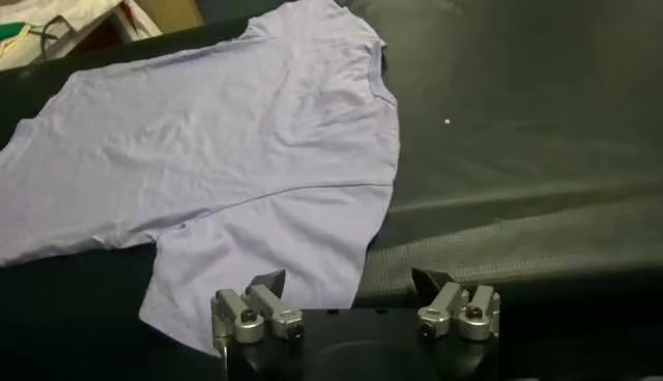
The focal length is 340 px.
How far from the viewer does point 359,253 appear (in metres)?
0.268

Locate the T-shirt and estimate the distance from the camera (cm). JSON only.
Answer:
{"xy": [228, 135], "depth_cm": 39.8}

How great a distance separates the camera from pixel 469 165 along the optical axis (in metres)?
0.318

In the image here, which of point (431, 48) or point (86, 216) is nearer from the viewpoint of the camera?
point (86, 216)

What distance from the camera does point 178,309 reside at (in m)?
0.270

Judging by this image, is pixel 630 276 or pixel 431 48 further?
pixel 431 48

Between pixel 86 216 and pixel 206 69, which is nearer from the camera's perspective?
pixel 86 216

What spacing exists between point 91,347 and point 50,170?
26.6 centimetres

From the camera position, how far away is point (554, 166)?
302 mm

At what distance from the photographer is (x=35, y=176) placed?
39.9cm

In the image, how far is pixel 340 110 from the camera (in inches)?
15.84

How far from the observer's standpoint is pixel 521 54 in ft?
1.432

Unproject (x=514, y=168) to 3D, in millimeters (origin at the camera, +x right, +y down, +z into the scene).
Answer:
(164, -26, 307)

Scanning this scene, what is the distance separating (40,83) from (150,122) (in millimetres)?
314

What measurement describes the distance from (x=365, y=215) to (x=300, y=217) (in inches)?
2.21

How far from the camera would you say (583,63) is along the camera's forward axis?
15.89 inches

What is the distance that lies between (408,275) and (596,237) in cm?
14.2

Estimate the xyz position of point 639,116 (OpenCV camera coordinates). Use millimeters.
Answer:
(301, -79, 331)
